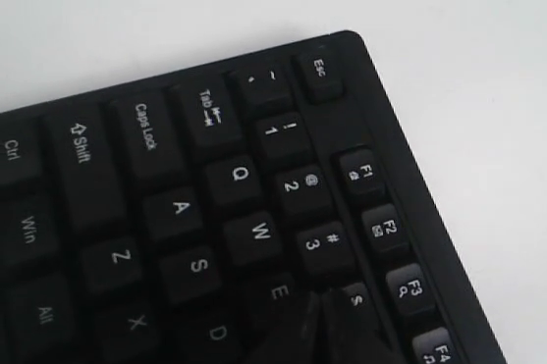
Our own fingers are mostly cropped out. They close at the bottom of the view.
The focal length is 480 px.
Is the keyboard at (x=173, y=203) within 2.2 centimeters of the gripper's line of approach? No
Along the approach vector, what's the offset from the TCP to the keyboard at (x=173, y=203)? 3.2 centimeters
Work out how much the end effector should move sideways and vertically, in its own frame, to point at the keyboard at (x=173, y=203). Left by 4.2 centimeters and up by 2.8 centimeters
